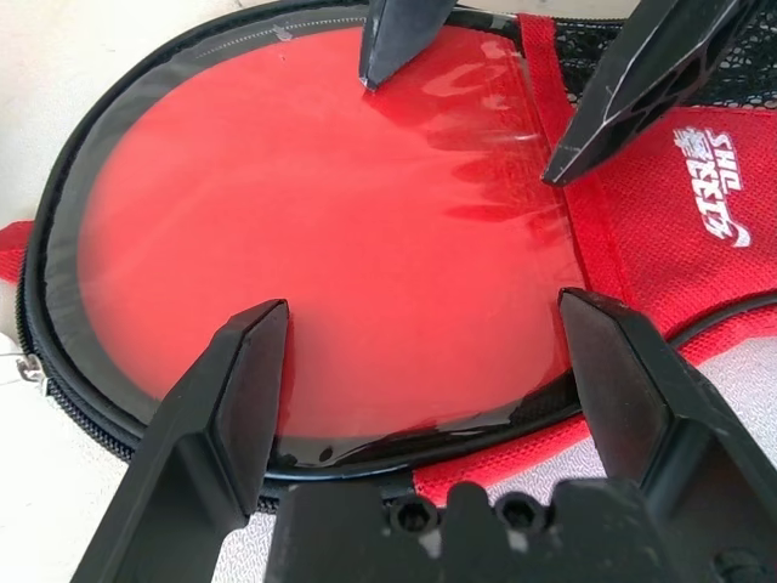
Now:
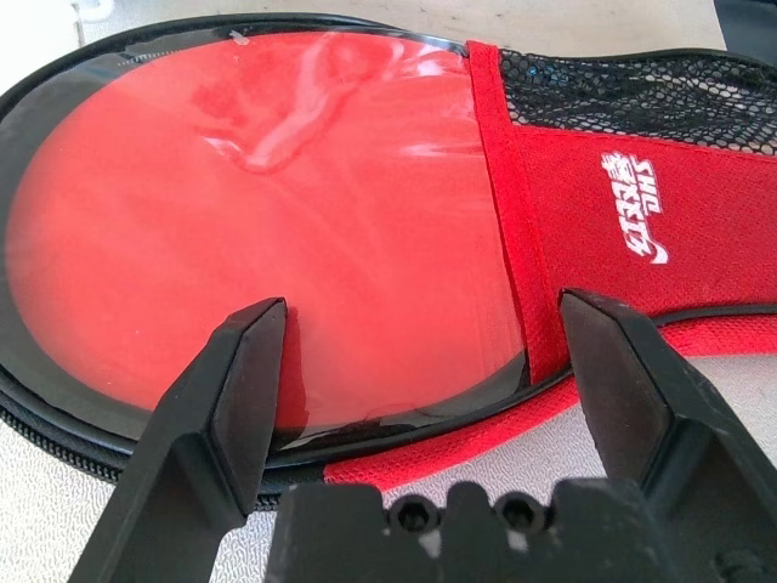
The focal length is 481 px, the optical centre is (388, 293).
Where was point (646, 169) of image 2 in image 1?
[724, 142]
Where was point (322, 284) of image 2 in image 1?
[399, 297]
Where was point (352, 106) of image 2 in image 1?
[408, 107]
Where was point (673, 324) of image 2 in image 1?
[756, 310]
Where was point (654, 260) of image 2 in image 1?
[736, 243]
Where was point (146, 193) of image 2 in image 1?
[223, 221]
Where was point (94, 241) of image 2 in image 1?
[183, 273]
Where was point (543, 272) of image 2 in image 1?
[618, 264]
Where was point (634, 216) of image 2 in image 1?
[712, 196]
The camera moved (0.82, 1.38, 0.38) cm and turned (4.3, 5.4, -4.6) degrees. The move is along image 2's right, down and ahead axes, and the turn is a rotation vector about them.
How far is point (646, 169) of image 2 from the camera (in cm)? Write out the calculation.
Same point in image 1: (724, 142)
Lens distortion: small
With the camera's turn undone = (724, 142) rotated by (-4.3, -5.4, 4.6) degrees = (664, 212)
Parallax in y = 212 − 169 = 43 px
Pixels from centre = 212 − 293 = -81 px
Depth = (focal length × move down − pixels from centre × move ahead) ÷ parallax = (481 × 1.38 − (-81) × 0.38) ÷ 43 = (663.78 − (-30.78)) ÷ 43 = 694.56 ÷ 43 = 16.2 cm
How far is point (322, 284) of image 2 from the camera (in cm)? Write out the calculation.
Same point in image 1: (399, 297)
Lens distortion: small
With the camera's turn undone = (399, 297) rotated by (-4.3, -5.4, 4.6) degrees = (352, 332)
Parallax in y = 332 − 284 = 48 px
Pixels from centre = 332 − 293 = 39 px
Depth = (focal length × move down − pixels from centre × move ahead) ÷ parallax = (481 × 1.38 − 39 × 0.38) ÷ 48 = (663.78 − 14.82) ÷ 48 = 648.96 ÷ 48 = 13.5 cm
